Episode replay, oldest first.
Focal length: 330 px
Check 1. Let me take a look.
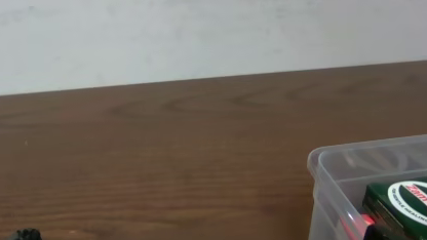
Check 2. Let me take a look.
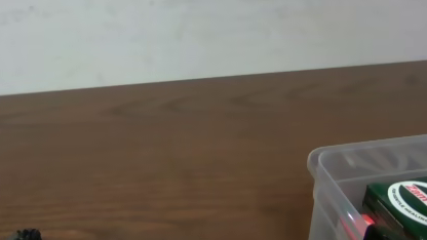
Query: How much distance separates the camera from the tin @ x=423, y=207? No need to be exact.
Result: 0.25m
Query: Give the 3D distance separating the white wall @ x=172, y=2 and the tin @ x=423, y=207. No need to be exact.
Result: 0.45m
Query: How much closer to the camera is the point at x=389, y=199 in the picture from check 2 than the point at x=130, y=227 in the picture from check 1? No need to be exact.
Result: 0.05m
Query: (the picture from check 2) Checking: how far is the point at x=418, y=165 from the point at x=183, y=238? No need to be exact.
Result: 0.22m
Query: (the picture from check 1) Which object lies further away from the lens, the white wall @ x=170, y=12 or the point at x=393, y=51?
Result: the point at x=393, y=51
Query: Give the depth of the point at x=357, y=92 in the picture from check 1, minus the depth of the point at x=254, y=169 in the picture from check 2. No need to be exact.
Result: 0.18m
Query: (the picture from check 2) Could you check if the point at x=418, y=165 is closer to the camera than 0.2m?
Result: no
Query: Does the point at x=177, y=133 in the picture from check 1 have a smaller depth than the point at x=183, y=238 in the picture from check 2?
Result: no
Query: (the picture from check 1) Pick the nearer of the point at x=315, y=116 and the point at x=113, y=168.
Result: the point at x=113, y=168
